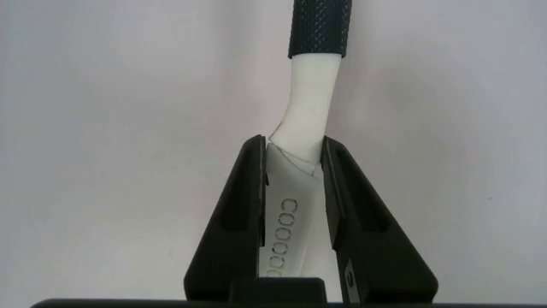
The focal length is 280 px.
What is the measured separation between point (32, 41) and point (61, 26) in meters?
0.025

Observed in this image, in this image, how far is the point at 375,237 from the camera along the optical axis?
3.05 inches

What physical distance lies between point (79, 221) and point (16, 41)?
0.471ft

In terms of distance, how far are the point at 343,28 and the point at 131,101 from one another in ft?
0.569

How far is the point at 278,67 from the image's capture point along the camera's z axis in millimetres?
223

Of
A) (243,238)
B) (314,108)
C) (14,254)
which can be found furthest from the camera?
(14,254)

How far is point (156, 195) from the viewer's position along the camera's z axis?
8.46 inches

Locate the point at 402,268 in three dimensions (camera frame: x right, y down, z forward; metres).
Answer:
(0.033, 0.029, 0.070)

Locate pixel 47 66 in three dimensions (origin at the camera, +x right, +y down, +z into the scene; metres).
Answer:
(-0.170, -0.066, 0.212)

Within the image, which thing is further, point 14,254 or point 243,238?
point 14,254

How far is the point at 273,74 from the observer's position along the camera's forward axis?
0.730 ft

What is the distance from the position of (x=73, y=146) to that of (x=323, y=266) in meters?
0.209

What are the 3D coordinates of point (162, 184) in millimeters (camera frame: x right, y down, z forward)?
(-83, 24, 215)

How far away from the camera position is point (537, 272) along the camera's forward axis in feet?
0.740

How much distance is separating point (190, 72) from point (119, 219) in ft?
0.412

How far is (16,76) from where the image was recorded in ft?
0.690

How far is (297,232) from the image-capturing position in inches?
5.02

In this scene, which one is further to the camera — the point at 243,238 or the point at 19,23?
the point at 19,23

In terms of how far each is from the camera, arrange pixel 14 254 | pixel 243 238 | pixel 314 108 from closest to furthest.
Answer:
pixel 243 238, pixel 314 108, pixel 14 254

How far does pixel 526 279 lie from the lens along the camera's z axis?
0.226m

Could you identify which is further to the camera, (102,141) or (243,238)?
(102,141)

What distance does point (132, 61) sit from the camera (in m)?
0.216

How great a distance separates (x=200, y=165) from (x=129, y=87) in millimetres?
81
